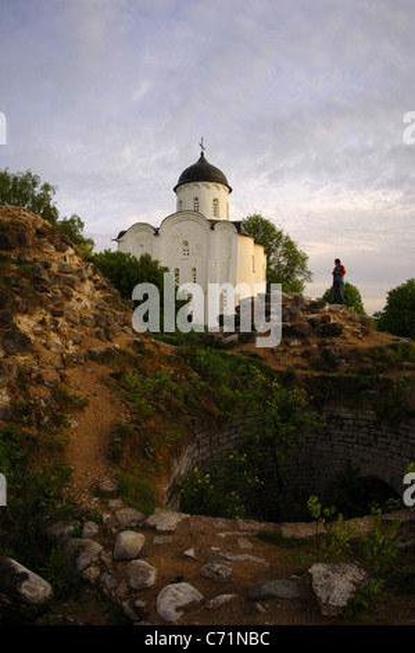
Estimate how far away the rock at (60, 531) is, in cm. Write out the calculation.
Endpoints: (49, 541), (77, 521)
True size ≈ 30.7 cm
Size in pixels = √((77 − 49)² + (541 − 521)²) = 34 px
Focal length ≈ 400 px
Distance from the camera = focal length × true size / size in pixels = 400 × 30.7 / 34 = 361.2 cm
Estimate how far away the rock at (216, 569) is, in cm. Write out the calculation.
Endpoints: (201, 567), (232, 567)
True size ≈ 23.5 cm
Size in pixels = 232 − 201 = 31 px
Distance from the camera = focal length × true size / size in pixels = 400 × 23.5 / 31 = 303.2 cm
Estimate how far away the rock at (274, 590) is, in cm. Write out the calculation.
Endpoints: (249, 591), (299, 590)
True size ≈ 34.5 cm
Size in pixels = √((299 − 249)² + (591 − 590)²) = 50 px
Distance from the camera = focal length × true size / size in pixels = 400 × 34.5 / 50 = 276.0 cm
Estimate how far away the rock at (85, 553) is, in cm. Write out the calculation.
Endpoints: (63, 549), (102, 549)
True size ≈ 32.6 cm
Size in pixels = 102 − 63 = 39 px
Distance from the camera = focal length × true size / size in pixels = 400 × 32.6 / 39 = 334.4 cm
